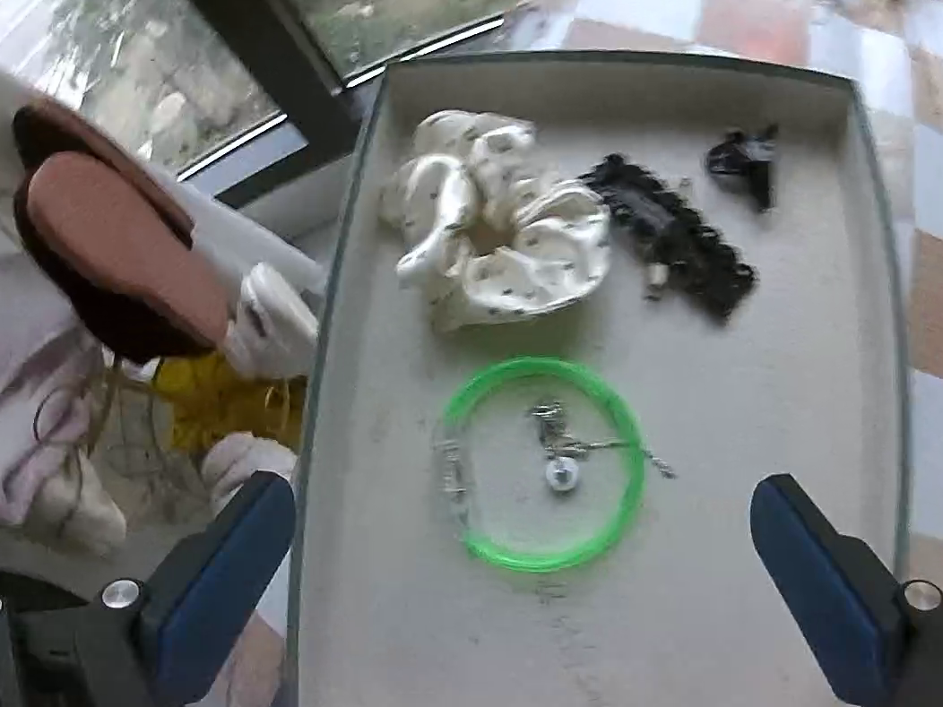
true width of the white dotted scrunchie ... 73 millimetres
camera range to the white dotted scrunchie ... 200 millimetres
